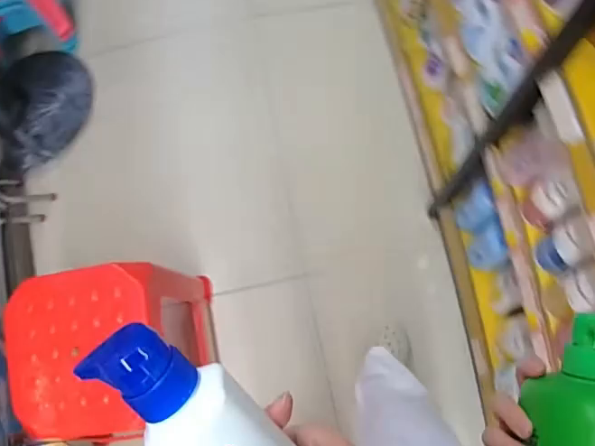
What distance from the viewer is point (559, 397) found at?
0.285m

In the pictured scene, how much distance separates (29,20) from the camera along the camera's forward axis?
1315 millimetres

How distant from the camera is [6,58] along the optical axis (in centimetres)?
143.9

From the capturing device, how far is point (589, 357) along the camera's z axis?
28.7cm

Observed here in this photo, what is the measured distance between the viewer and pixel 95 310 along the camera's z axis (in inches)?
35.14

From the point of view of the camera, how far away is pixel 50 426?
829 millimetres

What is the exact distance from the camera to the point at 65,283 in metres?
0.912

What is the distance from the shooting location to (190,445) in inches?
9.51
